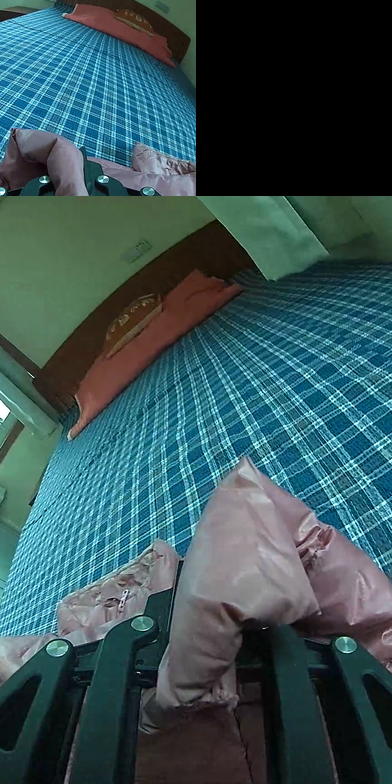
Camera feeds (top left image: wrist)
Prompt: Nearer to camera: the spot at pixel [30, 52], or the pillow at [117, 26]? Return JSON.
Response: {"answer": "spot at pixel [30, 52]"}

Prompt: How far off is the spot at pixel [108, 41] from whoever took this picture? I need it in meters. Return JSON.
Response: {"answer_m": 0.839}

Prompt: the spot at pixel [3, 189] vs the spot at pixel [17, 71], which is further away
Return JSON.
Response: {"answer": "spot at pixel [17, 71]"}

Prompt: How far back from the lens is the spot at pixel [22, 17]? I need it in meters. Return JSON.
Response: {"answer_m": 0.662}

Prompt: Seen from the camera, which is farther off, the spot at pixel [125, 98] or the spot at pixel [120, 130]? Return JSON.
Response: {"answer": "spot at pixel [125, 98]"}

